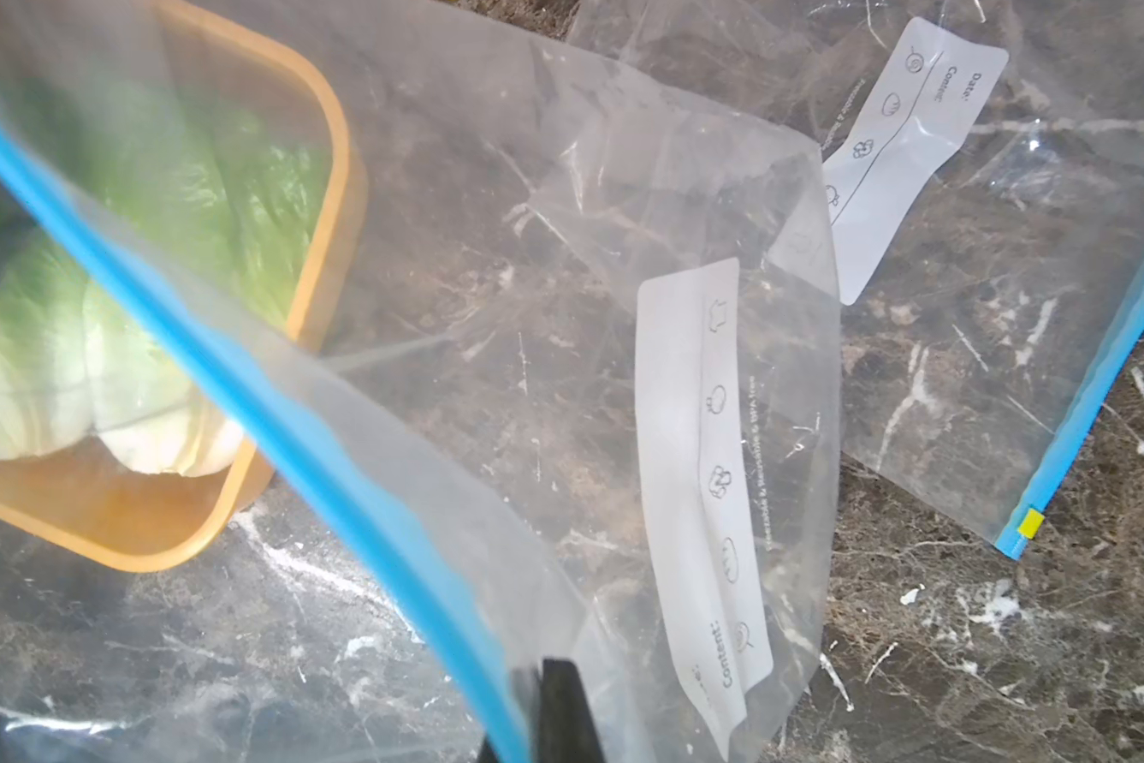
| grip width for the white label at 938,78 | 5 cm |
| Euclidean distance the white label at 938,78 to the bag at 989,81 | 3 cm |
